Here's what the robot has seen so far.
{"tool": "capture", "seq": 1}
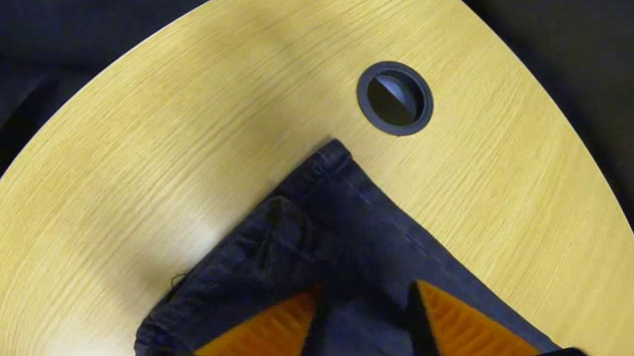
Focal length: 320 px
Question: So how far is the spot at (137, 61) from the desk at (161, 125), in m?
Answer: 0.055 m

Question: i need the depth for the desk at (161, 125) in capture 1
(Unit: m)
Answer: 0.165 m

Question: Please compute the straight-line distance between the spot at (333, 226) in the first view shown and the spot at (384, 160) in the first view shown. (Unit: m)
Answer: 0.059 m

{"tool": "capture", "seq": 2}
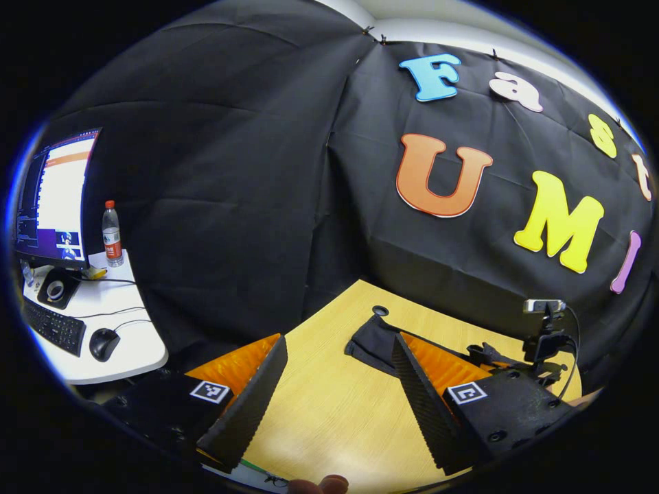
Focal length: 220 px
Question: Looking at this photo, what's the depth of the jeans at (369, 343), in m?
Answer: 0.457 m

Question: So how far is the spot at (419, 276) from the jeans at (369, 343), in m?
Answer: 0.366 m

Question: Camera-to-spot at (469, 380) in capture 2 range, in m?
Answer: 0.069 m

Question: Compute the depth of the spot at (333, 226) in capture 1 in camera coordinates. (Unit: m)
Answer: 0.169 m

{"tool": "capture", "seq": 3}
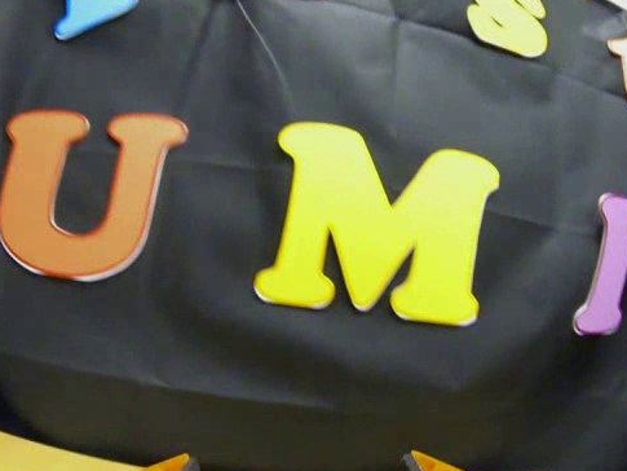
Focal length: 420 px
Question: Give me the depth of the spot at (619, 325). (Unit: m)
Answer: 0.633 m

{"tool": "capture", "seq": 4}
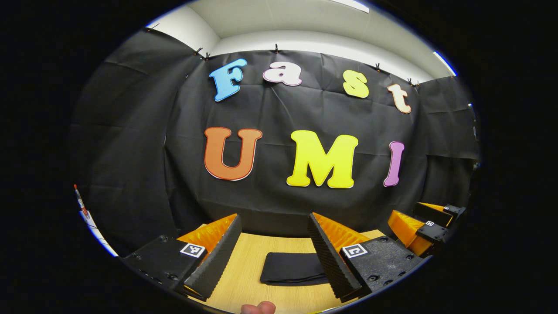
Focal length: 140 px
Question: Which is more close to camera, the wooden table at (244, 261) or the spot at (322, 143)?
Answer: the wooden table at (244, 261)

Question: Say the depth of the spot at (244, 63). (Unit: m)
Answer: 0.661 m

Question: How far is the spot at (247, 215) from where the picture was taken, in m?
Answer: 0.641 m

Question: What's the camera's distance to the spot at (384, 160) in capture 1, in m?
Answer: 0.193 m

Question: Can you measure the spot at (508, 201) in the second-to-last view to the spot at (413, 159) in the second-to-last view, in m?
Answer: 0.179 m

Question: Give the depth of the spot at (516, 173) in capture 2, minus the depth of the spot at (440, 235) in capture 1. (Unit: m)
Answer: 0.277 m

